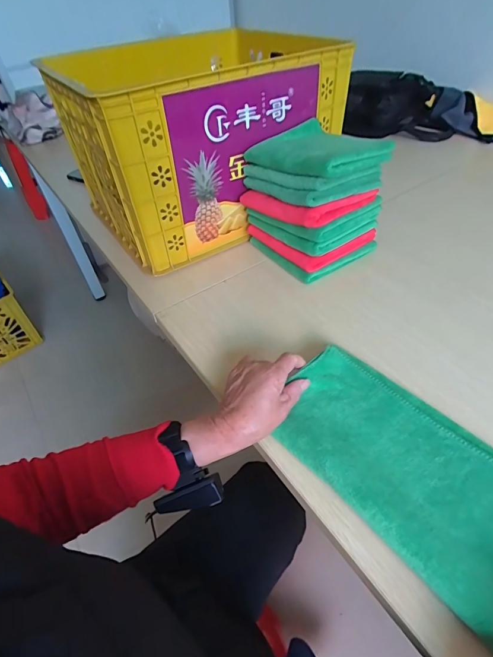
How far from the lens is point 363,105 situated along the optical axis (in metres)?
1.208

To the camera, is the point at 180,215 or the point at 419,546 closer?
the point at 419,546

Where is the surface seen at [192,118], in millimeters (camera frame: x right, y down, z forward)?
(-88, -341, 571)

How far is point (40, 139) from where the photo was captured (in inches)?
53.79

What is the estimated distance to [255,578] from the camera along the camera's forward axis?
46.5 centimetres

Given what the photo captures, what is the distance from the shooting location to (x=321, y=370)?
1.440ft

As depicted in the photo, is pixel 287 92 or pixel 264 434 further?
pixel 287 92

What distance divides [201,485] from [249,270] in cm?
38.8

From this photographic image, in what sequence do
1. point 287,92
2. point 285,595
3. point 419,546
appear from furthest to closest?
point 285,595
point 287,92
point 419,546

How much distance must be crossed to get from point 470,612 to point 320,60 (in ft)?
2.505

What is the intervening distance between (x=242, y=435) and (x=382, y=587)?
0.176m

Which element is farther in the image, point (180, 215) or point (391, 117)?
point (391, 117)

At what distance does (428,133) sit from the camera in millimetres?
1258

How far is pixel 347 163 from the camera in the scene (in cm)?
50.6

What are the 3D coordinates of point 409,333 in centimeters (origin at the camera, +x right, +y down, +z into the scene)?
(24.7, 0.8, 53.3)

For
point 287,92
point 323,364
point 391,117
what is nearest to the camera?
point 323,364

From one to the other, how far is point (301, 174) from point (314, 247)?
11.0 centimetres

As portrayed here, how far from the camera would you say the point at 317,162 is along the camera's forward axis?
50.8 centimetres

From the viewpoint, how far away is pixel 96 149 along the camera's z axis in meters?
0.578

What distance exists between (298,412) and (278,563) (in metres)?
0.257

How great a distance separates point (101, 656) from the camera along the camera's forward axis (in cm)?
14.7

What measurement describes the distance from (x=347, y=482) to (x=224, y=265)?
44.1 centimetres

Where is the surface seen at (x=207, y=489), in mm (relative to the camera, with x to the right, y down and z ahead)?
(-40, 169, 367)
